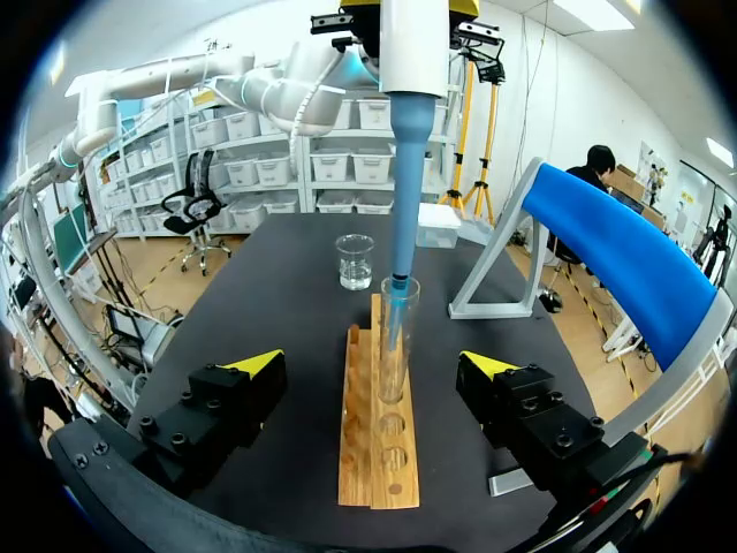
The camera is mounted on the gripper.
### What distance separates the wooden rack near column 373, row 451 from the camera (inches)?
5.9 in.

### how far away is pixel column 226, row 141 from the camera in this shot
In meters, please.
1.647 m.

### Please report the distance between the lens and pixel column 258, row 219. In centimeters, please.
194.9 cm.

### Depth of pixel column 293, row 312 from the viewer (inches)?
15.2 in.

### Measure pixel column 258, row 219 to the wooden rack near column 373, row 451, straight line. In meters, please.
2.144 m.

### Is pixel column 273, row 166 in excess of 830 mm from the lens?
Yes.

